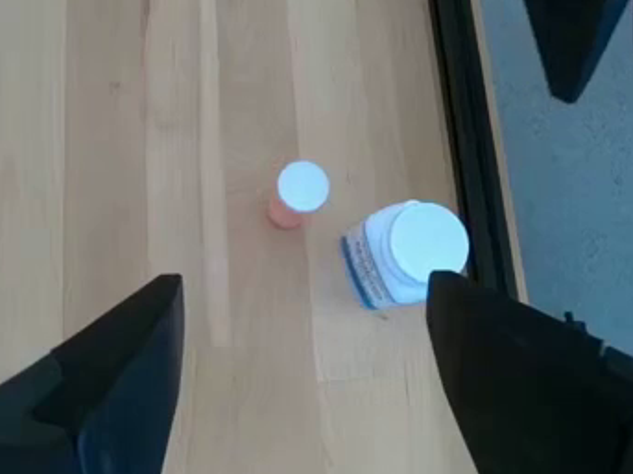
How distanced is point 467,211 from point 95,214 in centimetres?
22.5

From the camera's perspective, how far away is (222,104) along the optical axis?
0.369 meters

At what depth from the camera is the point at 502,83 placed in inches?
54.19

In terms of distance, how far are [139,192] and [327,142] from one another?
4.74 inches

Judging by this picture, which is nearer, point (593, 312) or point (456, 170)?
point (456, 170)

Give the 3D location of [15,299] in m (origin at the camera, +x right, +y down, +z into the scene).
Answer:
(-0.168, 0.035, 0.322)

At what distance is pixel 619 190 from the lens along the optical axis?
138.3 cm

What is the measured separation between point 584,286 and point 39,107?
1.223 meters

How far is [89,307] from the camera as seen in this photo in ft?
1.082

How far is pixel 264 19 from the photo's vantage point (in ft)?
1.265

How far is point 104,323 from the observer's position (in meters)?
0.083

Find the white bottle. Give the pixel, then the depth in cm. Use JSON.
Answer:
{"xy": [406, 251], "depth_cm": 28.7}

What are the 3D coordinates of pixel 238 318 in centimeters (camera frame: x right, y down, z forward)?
(-4.5, 4.6, 34.7)

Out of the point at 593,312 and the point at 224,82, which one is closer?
the point at 224,82

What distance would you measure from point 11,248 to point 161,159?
9.9 centimetres

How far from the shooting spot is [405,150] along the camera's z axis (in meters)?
0.388

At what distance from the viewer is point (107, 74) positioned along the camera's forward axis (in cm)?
35.6
